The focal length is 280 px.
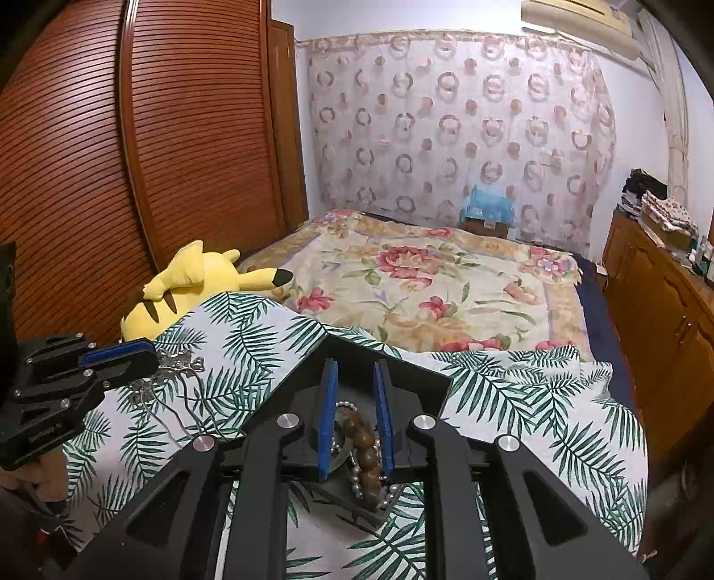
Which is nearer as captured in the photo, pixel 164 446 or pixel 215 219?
pixel 164 446

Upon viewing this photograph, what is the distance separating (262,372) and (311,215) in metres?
2.33

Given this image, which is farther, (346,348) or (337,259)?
(337,259)

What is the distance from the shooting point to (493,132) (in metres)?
1.42

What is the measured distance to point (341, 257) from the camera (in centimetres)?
114.2

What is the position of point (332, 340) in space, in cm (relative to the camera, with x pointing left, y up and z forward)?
(2.3, -3.8, 26.4)

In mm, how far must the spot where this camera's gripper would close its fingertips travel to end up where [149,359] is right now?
129

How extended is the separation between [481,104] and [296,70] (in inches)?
58.41

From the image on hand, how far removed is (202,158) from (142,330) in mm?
692

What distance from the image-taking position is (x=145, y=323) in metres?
0.54

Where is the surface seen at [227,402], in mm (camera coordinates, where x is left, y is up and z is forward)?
(142, -113, 268)

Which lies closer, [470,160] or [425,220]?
[470,160]

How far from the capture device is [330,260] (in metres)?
1.12

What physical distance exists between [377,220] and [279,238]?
1.711 ft

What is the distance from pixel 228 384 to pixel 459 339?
58.3cm

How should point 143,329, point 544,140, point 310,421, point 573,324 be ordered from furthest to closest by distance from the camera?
point 544,140 → point 573,324 → point 143,329 → point 310,421

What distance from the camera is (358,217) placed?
142.6cm

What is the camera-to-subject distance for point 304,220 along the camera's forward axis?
2351 mm

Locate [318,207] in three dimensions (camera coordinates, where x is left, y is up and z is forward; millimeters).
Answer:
(335, 844, 2362)

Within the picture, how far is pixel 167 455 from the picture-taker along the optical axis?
0.21 meters

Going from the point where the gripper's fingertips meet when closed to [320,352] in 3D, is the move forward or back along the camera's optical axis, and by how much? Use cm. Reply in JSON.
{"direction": "forward", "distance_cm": 13.0}

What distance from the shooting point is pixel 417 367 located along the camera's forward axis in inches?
8.83

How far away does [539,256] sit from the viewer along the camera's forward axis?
1.07 m

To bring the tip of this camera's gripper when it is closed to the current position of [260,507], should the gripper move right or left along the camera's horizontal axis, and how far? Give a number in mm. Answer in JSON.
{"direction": "left", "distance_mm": 22}

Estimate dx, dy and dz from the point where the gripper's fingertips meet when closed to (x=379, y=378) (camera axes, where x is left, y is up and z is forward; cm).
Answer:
(-0.8, 0.6, -2.4)

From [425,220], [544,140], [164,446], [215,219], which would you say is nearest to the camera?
[164,446]

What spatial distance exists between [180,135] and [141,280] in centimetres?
54.0
